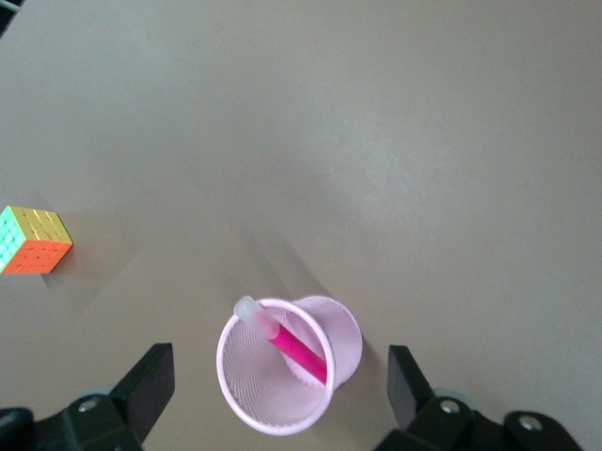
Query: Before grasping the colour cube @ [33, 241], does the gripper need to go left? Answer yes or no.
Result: Yes.
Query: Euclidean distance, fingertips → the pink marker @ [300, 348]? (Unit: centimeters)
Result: About 11.5 cm.
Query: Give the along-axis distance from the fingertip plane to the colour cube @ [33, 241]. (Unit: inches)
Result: 10.4 in.
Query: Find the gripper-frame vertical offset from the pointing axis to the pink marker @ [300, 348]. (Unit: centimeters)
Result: Move 3.7 cm down.
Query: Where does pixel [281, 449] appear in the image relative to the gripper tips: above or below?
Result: In the image, pixel [281, 449] is below the gripper tips.
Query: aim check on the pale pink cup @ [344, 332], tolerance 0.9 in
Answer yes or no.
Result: No.
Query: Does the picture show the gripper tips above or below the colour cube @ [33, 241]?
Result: In the picture, the gripper tips are below the colour cube @ [33, 241].
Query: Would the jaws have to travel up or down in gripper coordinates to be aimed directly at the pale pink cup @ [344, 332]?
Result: It's down.
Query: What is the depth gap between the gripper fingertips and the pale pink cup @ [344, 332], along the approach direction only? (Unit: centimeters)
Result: It's 13.3 cm.
